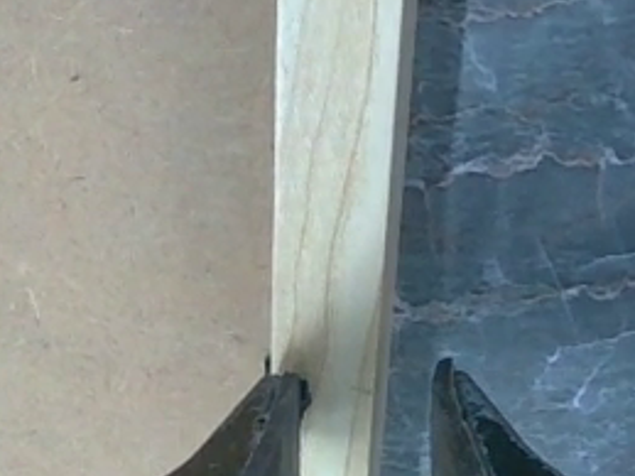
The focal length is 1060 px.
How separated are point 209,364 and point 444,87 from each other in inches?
2.20

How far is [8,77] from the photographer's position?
0.149 meters

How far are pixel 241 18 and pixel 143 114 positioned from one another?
0.020 meters

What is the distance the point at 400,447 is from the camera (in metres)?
0.172

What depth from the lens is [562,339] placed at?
156mm

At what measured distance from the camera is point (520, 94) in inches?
5.57

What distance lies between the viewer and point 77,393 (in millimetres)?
171

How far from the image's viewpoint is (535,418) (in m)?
0.163

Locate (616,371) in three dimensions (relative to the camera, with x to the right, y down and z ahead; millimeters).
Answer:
(45, 20, 157)

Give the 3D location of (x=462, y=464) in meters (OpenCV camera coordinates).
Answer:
(0.015, 0.023, 0.106)

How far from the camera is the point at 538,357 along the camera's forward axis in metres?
0.158

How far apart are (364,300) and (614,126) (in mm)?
41

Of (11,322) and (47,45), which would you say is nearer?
(47,45)

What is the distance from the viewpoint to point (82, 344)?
0.166m

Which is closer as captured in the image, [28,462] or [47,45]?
[47,45]

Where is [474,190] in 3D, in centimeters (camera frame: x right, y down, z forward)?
(2.2, -0.7, 14.9)

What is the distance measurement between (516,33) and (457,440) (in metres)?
0.056

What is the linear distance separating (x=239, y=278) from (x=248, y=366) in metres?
0.015

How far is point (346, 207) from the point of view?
14.2cm

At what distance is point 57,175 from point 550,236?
0.233 feet
